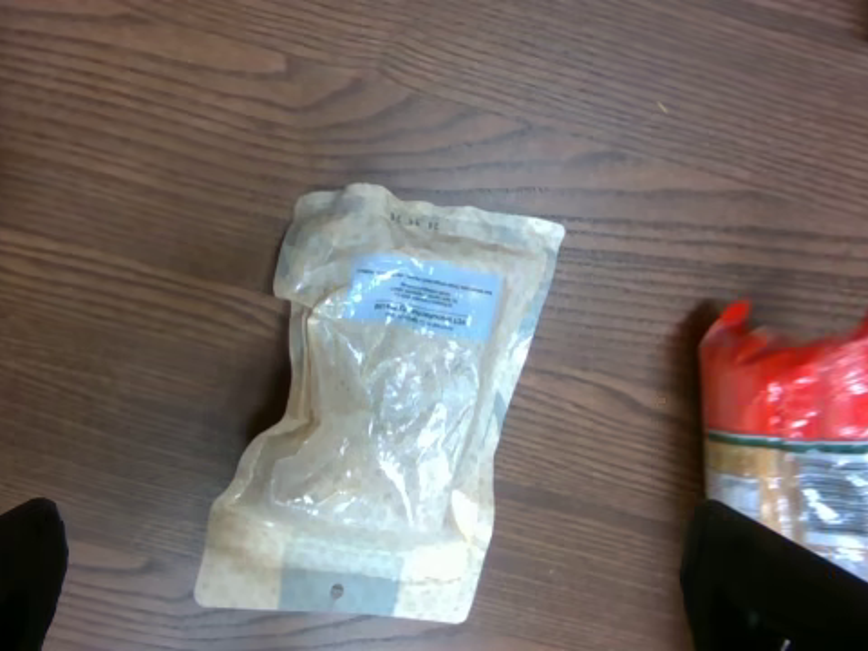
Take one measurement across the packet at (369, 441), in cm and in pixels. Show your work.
Actual size ≈ 22.3 cm
Edges: (329, 609), (428, 203)
Size in pixels = √((428 − 329)² + (609 − 203)²) = 418 px
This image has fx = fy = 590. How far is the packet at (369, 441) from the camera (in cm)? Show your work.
Distance = focal length × actual size / size in pixels = 590 × 22.3 / 418 = 31.5 cm
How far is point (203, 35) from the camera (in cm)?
30.2
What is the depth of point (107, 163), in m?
0.309
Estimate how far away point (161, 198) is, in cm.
31.1
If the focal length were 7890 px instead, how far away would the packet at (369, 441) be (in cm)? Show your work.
Distance = focal length × actual size / size in pixels = 7890 × 22.3 / 418 = 420.9 cm
